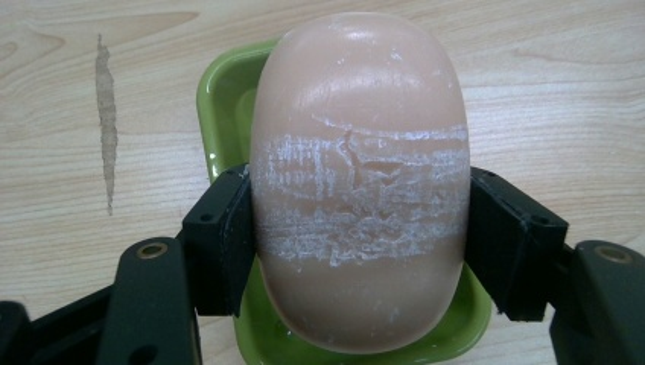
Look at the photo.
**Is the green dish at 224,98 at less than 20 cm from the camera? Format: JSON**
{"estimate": true}

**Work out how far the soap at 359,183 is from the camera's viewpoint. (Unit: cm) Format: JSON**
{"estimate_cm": 6.6}

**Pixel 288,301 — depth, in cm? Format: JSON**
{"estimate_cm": 7.7}

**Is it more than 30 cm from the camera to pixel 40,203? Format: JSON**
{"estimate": false}

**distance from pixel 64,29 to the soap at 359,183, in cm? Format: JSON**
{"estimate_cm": 20.0}

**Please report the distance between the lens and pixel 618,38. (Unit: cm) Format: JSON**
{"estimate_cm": 15.9}

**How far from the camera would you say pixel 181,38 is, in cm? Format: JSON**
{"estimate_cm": 17.1}

